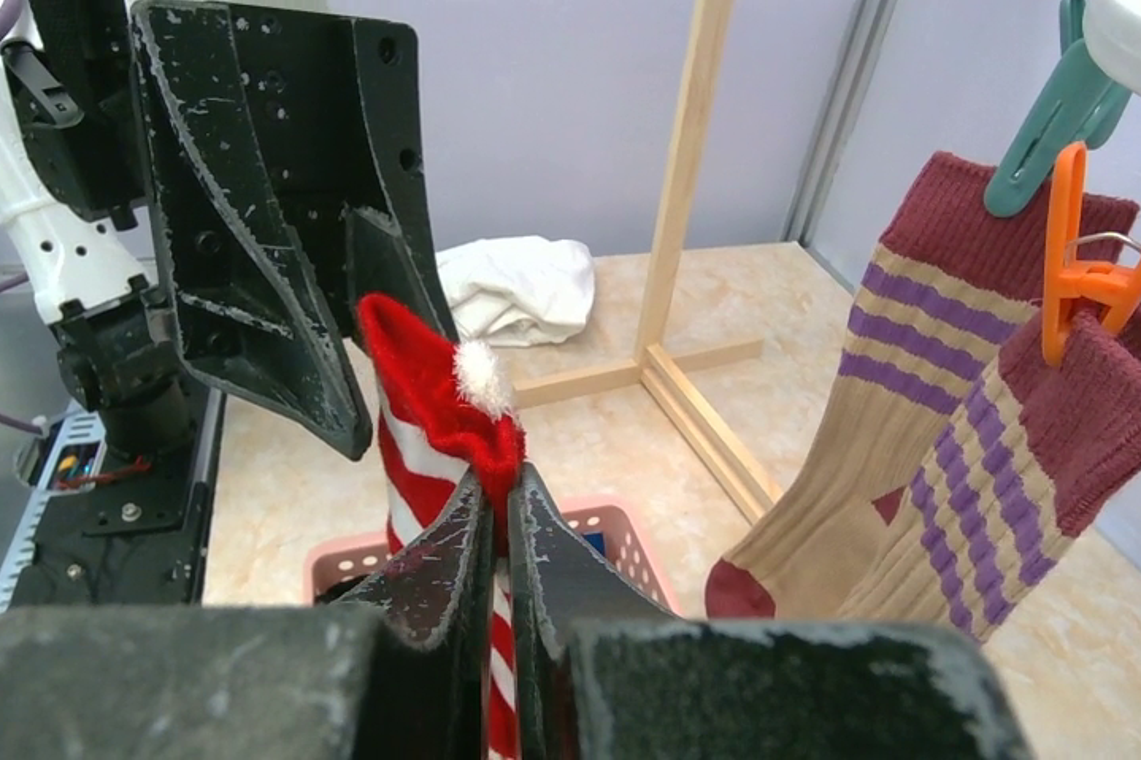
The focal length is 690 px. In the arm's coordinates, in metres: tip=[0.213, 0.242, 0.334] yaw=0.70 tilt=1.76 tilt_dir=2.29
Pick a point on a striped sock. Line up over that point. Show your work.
Striped sock: at (951, 284)
Where the gripper would land: (505, 478)
Error right in the picture ~ 0.174 m
Error up in the picture ~ 0.127 m
Picture right, in the arm's axes = (cos(yaw), sin(yaw)) = (cos(0.70), sin(0.70)) = (0.765, 0.644)
Picture up, in the arm's axes = (-sin(yaw), cos(yaw)) = (-0.644, 0.765)
Move = error right * picture right + error up * picture up = 0.174 * (0.765, 0.644) + 0.127 * (-0.644, 0.765) = (0.051, 0.209) m
New position = tip + move = (0.213, 0.242) + (0.051, 0.209) = (0.264, 0.451) m
Length of the move = sqrt(0.051**2 + 0.209**2) = 0.215 m
Already lined up (within 0.02 m)? 0.215 >= 0.02, so no
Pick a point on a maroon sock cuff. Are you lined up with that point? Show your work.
Maroon sock cuff: at (984, 248)
Where the gripper would land: (505, 478)
Error right in the picture ~ 0.176 m
Error up in the picture ~ 0.124 m
Picture right, in the arm's axes = (cos(yaw), sin(yaw)) = (cos(0.70), sin(0.70)) = (0.765, 0.644)
Picture up, in the arm's axes = (-sin(yaw), cos(yaw)) = (-0.644, 0.765)
Move = error right * picture right + error up * picture up = 0.176 * (0.765, 0.644) + 0.124 * (-0.644, 0.765) = (0.055, 0.208) m
New position = tip + move = (0.213, 0.242) + (0.055, 0.208) = (0.268, 0.450) m
Length of the move = sqrt(0.055**2 + 0.208**2) = 0.215 m
Lined up (within 0.02 m)? 0.215 >= 0.02, so no
